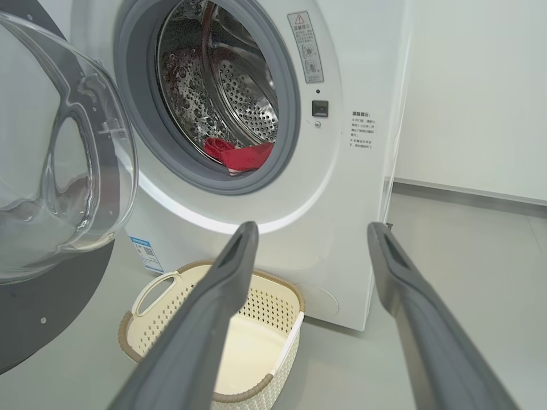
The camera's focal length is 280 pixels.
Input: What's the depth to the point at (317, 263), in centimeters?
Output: 49 centimeters
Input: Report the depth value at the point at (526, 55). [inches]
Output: 25 inches
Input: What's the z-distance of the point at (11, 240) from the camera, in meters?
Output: 0.25 meters
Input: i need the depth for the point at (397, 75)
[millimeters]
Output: 301 millimeters
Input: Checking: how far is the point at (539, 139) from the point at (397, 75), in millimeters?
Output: 736 millimeters
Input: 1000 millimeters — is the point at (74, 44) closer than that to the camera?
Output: yes
